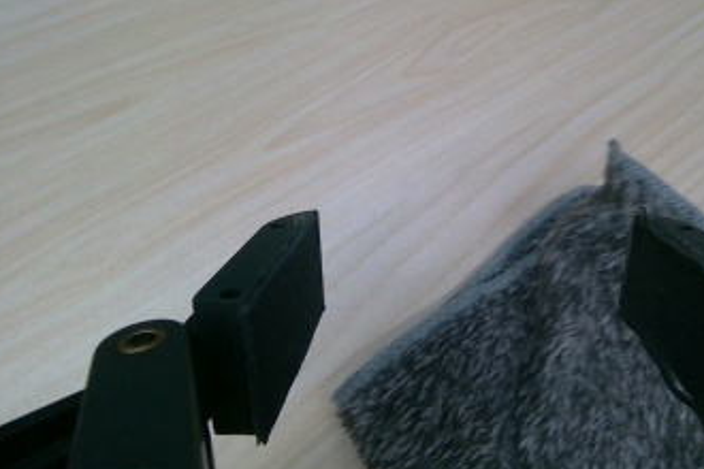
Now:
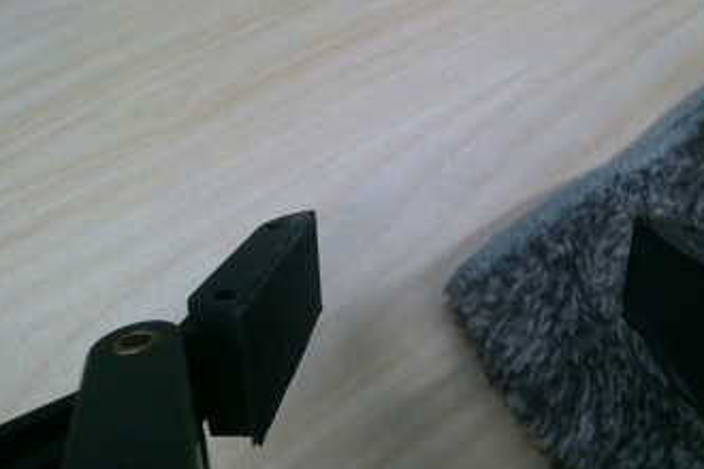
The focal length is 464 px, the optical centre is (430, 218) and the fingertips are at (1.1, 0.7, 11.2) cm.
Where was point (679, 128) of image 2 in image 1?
[516, 250]
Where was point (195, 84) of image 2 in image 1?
[117, 234]
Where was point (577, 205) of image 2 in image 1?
[445, 322]
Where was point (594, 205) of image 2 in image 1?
[462, 319]
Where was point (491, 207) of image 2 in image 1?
[367, 329]
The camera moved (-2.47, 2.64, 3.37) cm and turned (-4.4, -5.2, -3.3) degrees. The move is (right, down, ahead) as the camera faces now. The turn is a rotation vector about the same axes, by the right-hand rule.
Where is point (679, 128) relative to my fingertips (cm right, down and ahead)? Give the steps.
Match in image 1: (516, 250)
Lens distortion: small
Corrected for the turn = (516, 250) rotated by (4.4, 5.2, 3.3) degrees = (559, 221)
Shift in x = 559 - 679 = -120 px
Pixels from centre = 559 - 430 = 129 px
Depth = (focal length * move right - pixels from centre * move ahead) / shift = (464 * (-2.47) - 129 * 3.37) / (-120) = (-1146.08 - 434.73) / (-120) = -1580.81 / (-120) = 13.2 cm
Right of the camera = (x - centre x) * depth / focal length = (679 - 430) * 13.2 / 464 = 7.1 cm
Down from the camera = (y - centre y) * depth / focal length = (128 - 218) * 13.2 / 464 = -2.6 cm
Offset = (right, down, depth) - fingertips = (7.1, -2.6, 13.2) - (1.1, 0.7, 11.2) = (6.0, -3.3, 2.0) cm
Between the fingers? no
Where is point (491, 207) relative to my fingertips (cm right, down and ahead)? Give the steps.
Match in image 1: (367, 329)
Lens distortion: small
Corrected for the turn = (367, 329) rotated by (4.4, 5.2, 3.3) degrees = (405, 289)
Shift in x = 405 - 491 = -86 px
Pixels from centre = 405 - 430 = -25 px
Depth = (focal length * move right - pixels from centre * move ahead) / shift = (464 * (-2.47) - (-25) * 3.37) / (-86) = (-1146.08 - (-84.25)) / (-86) = -1061.83 / (-86) = 12.3 cm
Right of the camera = (x - centre x) * depth / focal length = (491 - 430) * 12.3 / 464 = 1.6 cm
Down from the camera = (y - centre y) * depth / focal length = (207 - 218) * 12.3 / 464 = -0.3 cm
Offset = (right, down, depth) - fingertips = (1.6, -0.3, 12.3) - (1.1, 0.7, 11.2) = (0.5, -1.0, 1.1) cm
Between the fingers? maybe
